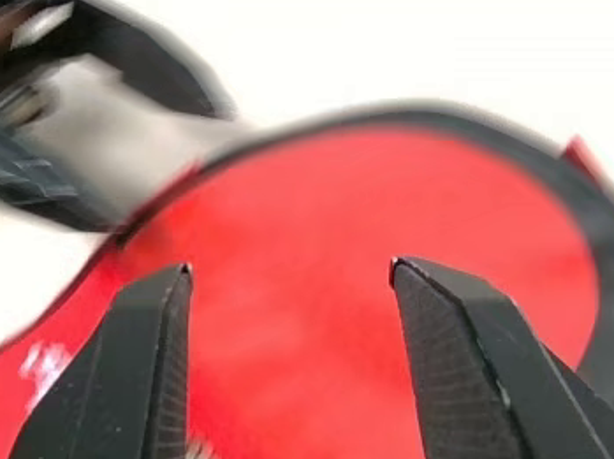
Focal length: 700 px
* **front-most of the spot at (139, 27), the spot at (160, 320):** spot at (160, 320)
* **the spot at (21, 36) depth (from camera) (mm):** 227
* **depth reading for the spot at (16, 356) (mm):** 225
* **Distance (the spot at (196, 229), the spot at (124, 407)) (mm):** 200
